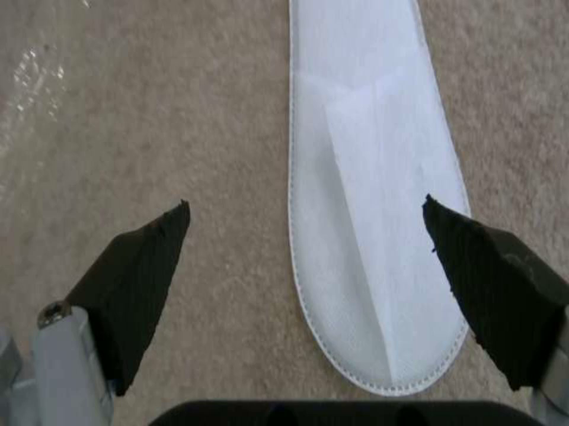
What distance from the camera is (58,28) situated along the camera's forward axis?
218 millimetres

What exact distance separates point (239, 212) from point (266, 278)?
0.036 m

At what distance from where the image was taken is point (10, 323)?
186 mm

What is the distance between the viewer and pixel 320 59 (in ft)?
0.635

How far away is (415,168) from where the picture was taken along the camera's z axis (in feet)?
0.583

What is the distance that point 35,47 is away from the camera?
21.7 centimetres

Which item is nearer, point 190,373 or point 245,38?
point 190,373

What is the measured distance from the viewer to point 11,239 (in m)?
0.195

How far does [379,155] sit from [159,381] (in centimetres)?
17.1

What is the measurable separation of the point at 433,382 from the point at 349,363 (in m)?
0.049

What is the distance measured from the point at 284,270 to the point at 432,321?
0.087 metres

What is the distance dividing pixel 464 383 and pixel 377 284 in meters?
0.065

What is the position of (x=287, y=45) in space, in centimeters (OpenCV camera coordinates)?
(0.1, -8.8, 20.2)

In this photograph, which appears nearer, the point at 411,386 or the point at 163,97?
the point at 411,386

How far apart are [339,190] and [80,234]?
0.172m

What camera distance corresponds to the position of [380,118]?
0.601 ft

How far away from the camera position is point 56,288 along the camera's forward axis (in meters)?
0.188

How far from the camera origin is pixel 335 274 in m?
0.171

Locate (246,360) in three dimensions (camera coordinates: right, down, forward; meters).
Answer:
(-0.023, 0.066, 0.174)

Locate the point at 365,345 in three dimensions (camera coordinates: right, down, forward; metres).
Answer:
(0.045, 0.057, 0.164)

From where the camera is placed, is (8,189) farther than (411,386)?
Yes
